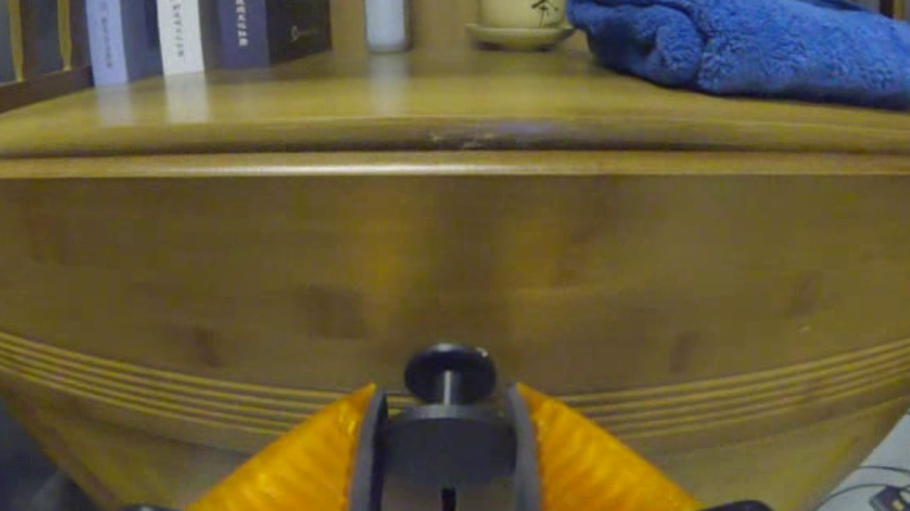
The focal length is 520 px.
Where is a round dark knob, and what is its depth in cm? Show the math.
Pixel: (449, 374)
Edges: (404, 371), (495, 376)
Size in pixels = sqrt((495 - 404)^2 + (376 - 371)^2) = 91 px
True size ≈ 2.6 cm
Depth = focal length * true size / size in pixels = 520 * 2.6 / 91 = 14.9 cm
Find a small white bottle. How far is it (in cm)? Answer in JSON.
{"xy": [385, 2], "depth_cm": 36.7}
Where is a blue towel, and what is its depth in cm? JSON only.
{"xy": [698, 34], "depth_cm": 17.5}
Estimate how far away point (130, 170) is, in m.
0.130
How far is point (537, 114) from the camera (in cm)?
14.0
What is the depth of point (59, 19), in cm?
26.9
